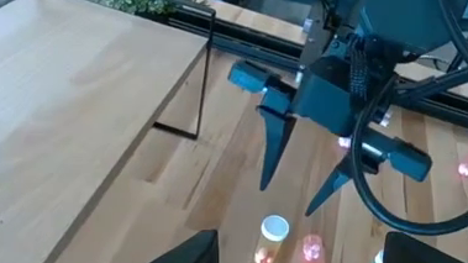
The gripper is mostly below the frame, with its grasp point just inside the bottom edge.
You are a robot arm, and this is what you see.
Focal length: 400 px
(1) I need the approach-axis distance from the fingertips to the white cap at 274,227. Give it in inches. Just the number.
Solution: 10.1
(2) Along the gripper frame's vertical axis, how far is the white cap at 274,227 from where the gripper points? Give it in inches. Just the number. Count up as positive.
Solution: -4.8
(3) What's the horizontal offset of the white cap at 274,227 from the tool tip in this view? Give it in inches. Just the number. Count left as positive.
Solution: 0.4
